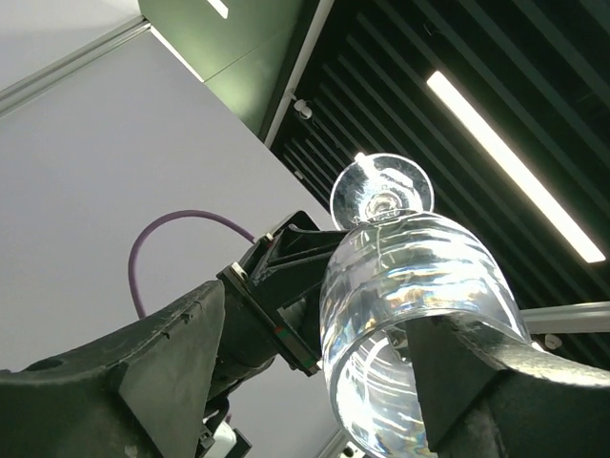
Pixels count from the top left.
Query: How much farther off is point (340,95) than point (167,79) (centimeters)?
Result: 161 cm.
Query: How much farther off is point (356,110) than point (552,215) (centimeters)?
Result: 63 cm.
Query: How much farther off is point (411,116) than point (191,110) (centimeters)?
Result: 133 cm.
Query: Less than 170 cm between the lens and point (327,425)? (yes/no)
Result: Yes.
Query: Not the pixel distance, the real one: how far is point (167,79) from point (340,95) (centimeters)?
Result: 177 cm.
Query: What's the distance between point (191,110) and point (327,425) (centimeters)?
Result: 80 cm.
